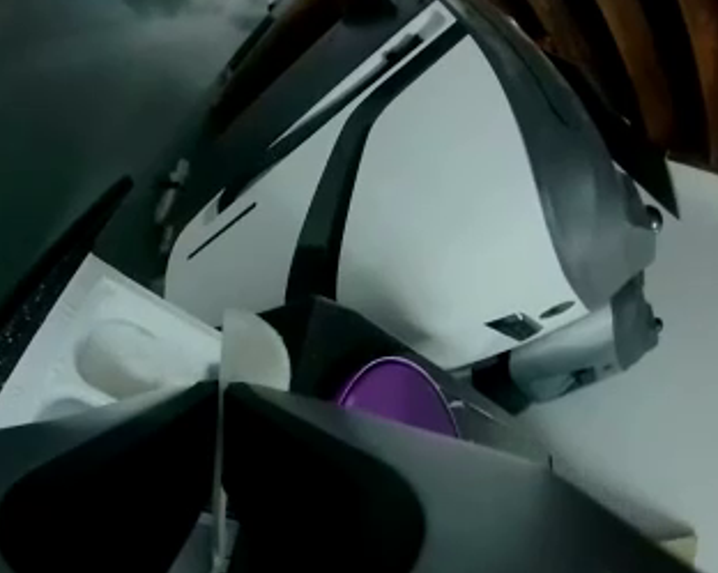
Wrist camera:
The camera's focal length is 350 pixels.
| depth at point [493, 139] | 0.37 m |
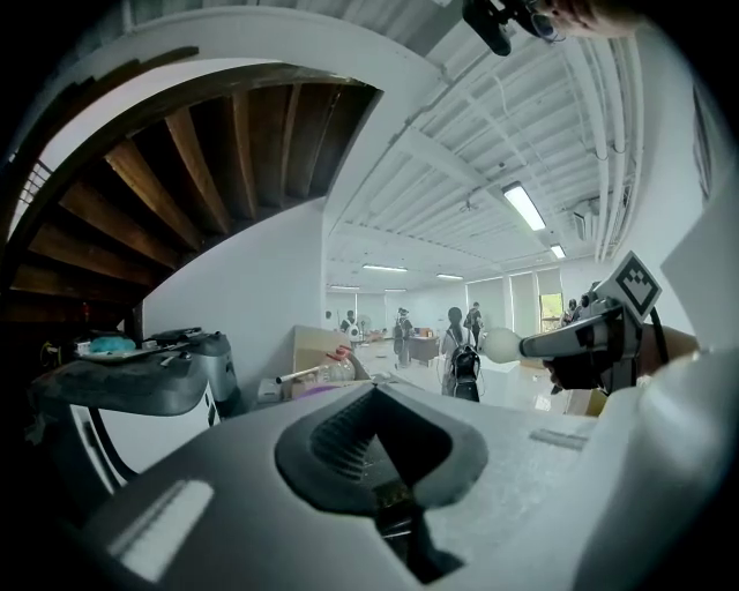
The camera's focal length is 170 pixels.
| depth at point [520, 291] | 4.26 m |
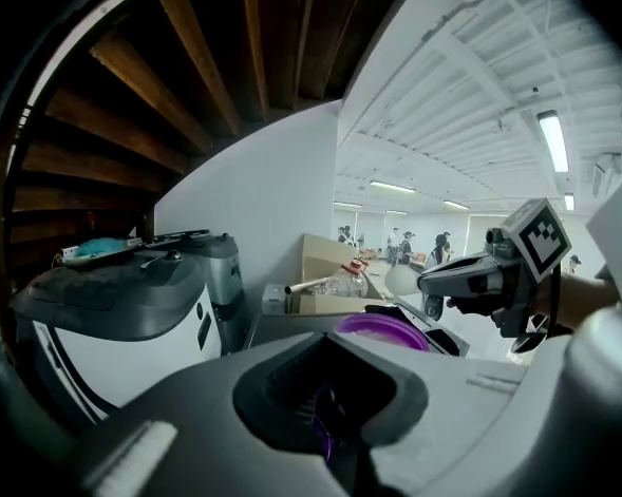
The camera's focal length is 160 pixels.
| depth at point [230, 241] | 1.03 m |
